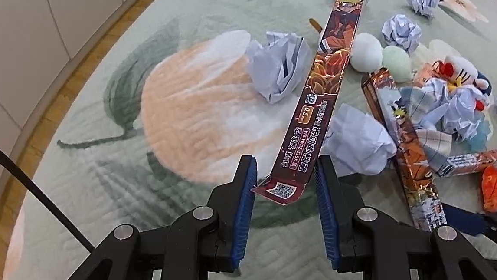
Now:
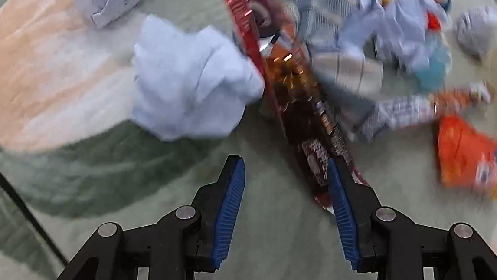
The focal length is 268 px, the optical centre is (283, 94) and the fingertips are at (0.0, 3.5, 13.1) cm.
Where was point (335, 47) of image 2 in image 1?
[422, 125]
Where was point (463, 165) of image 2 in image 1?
out of view
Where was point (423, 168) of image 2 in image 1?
[473, 202]
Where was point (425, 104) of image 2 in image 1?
[473, 157]
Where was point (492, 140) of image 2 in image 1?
out of view
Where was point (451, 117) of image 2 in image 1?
[490, 168]
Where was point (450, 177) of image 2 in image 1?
[490, 208]
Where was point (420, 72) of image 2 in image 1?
[471, 140]
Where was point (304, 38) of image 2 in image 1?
[407, 120]
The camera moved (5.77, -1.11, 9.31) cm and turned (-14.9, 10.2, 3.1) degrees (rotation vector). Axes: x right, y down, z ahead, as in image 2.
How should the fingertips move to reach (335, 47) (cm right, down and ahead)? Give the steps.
Same point in image 1: (422, 125)
Lens distortion: too large to triangulate
Depth by eye ≈ 14.4 cm
Right of the camera = (x - centre x) * depth / focal length = (335 - 283) * 14.4 / 268 = 2.8 cm
Down from the camera = (y - centre y) * depth / focal length = (47 - 94) * 14.4 / 268 = -2.5 cm
From the fingertips = (right, down, depth) - fingertips = (2.8, -2.5, 14.4) - (0.0, 3.5, 13.1) = (2.8, -6.0, 1.3) cm
Between the fingers? no
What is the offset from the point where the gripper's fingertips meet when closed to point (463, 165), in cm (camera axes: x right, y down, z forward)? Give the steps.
Same point in image 1: out of view, so can't triangulate
Depth by eye ≈ 14.1 cm
Right of the camera ≈ 11.7 cm
Down from the camera ≈ 4.6 cm
From the fingertips = (right, down, depth) - fingertips = (11.7, 4.6, 14.1) - (0.0, 3.5, 13.1) = (11.7, 1.1, 1.0) cm
Between the fingers? no
